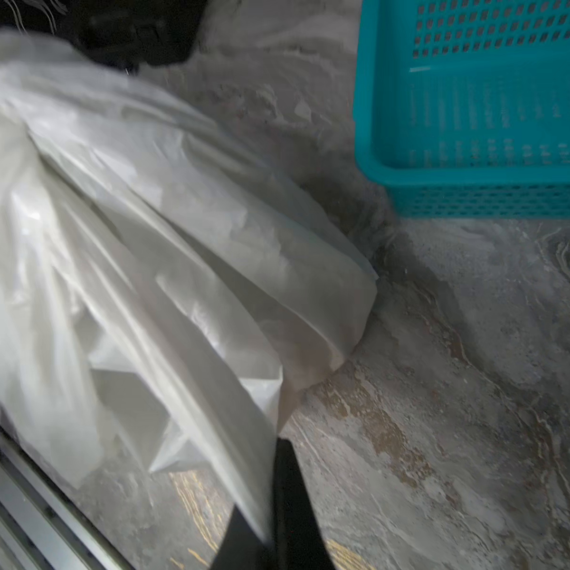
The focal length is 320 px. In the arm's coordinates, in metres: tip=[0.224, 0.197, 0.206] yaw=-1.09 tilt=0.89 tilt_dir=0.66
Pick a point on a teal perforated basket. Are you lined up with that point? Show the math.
Teal perforated basket: pixel (551, 108)
Spot straight below the gripper: (283, 461)
Offset right in the picture ≈ 0.248 m
Offset up in the picture ≈ 0.298 m
Picture right, in the arm's axes = (cos(yaw), sin(yaw)) = (cos(-1.09), sin(-1.09)) = (0.462, -0.887)
Picture up, in the arm's axes = (-sin(yaw), cos(yaw)) = (0.887, 0.462)
Move = offset right × picture right + offset up × picture up = 0.248 × (0.462, -0.887) + 0.298 × (0.887, 0.462) = (0.379, -0.082) m
Target = tip + move = (0.224, 0.197) + (0.379, -0.082) = (0.603, 0.115) m
Length of the move = √(0.379² + (-0.082)²) = 0.388 m
Lined up (within 0.02 m)? 0.388 ≥ 0.02, so no
